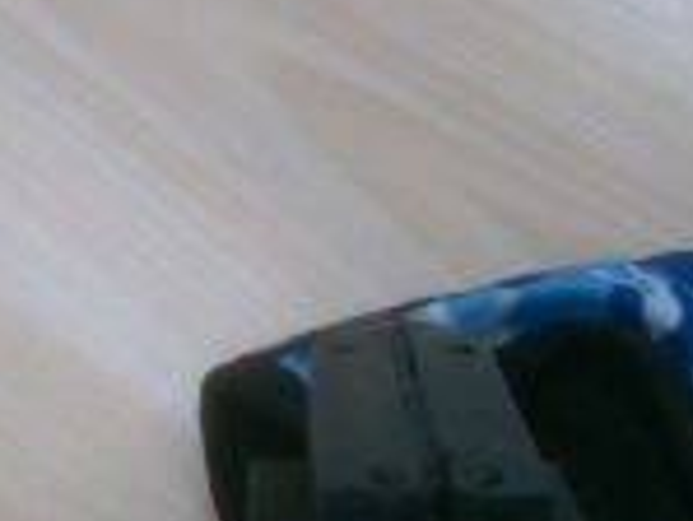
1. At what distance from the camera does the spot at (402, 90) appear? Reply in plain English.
Roughly 7.5 inches from the viewpoint.
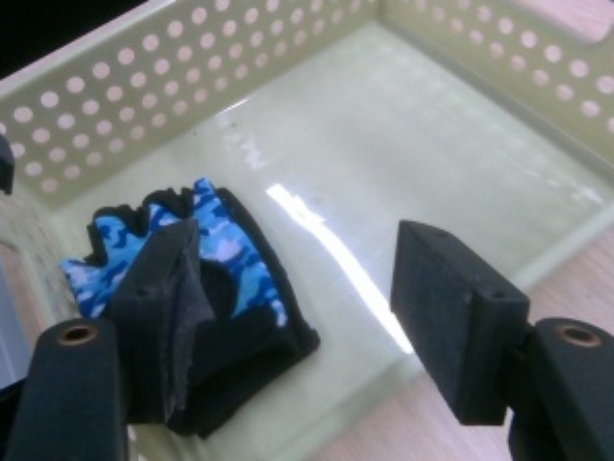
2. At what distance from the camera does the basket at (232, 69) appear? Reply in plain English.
Roughly 10.7 inches from the viewpoint.
